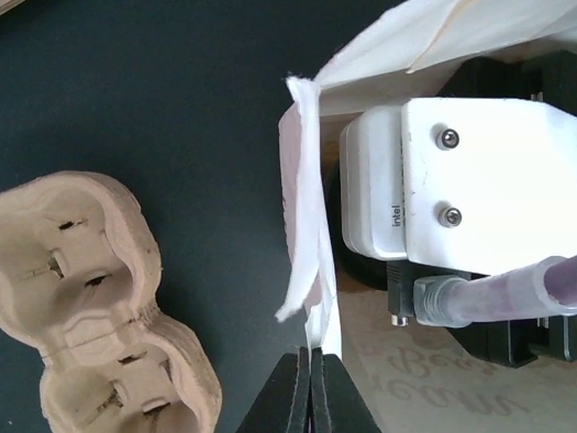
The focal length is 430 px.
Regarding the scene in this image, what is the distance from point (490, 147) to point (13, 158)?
1.162 feet

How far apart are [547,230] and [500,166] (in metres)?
0.025

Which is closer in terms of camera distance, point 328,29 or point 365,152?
point 365,152

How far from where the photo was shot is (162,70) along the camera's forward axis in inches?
13.21

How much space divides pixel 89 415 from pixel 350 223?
27.6cm

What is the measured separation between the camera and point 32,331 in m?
0.288

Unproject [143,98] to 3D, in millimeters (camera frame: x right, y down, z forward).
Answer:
(-111, -91, 338)

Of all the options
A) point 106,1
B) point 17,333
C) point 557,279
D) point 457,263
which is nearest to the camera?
point 557,279

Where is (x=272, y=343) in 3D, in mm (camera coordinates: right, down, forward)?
(-14, 106, 361)

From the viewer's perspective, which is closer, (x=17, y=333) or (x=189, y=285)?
(x=17, y=333)

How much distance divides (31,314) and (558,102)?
0.321 meters

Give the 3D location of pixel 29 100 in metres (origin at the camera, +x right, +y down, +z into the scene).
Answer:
(-0.198, -0.089, 0.338)

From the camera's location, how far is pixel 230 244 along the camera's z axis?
13.83 inches

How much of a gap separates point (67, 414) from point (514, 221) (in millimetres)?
307

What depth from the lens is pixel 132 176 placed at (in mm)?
345

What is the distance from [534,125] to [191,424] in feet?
0.950

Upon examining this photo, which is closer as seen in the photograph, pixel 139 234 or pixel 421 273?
pixel 421 273

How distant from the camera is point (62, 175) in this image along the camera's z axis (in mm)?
277

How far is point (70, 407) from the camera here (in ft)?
0.971

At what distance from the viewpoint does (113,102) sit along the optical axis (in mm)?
338

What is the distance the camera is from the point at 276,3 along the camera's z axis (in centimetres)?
33.0

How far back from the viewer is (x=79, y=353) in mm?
286

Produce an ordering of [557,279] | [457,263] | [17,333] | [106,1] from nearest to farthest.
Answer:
[557,279]
[457,263]
[17,333]
[106,1]
